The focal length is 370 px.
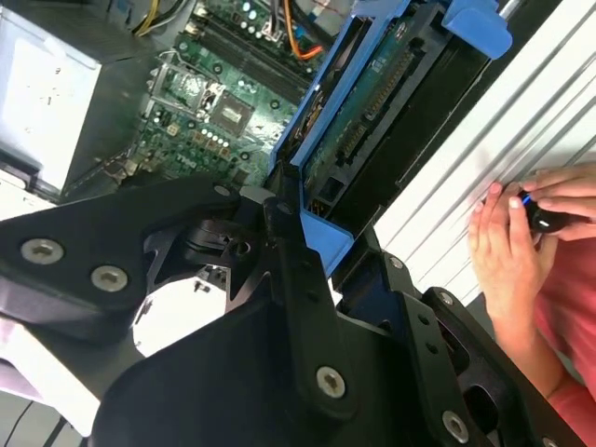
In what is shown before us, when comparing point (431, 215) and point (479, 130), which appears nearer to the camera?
point (479, 130)

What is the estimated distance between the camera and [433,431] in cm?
6.4

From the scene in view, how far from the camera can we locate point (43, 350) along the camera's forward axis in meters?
0.06

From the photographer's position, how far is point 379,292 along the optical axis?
0.11 meters

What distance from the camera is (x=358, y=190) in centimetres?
12.9

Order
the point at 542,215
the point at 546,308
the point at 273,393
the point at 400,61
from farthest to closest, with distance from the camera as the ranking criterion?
1. the point at 546,308
2. the point at 542,215
3. the point at 400,61
4. the point at 273,393

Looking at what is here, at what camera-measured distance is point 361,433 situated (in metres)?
0.06

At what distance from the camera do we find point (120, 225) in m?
0.08

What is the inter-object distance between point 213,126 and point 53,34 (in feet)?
0.63

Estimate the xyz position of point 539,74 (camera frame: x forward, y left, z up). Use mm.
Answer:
(418, -278, 169)

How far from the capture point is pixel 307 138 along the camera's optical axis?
160 millimetres

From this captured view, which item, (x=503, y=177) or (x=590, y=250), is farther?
(x=590, y=250)

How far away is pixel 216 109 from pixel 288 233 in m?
0.37

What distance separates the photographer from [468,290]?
569 mm

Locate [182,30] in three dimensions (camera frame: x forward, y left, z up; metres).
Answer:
(0.407, 0.127, 0.213)

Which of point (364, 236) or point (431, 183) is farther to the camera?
point (431, 183)

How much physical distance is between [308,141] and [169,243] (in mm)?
81

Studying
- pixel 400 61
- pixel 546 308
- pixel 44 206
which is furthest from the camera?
pixel 546 308

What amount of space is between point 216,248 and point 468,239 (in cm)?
48.0

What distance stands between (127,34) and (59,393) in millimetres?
411

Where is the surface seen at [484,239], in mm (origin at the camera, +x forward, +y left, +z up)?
(486, -249, -24)

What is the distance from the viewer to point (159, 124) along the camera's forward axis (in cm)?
45.0

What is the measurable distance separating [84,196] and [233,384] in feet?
1.28
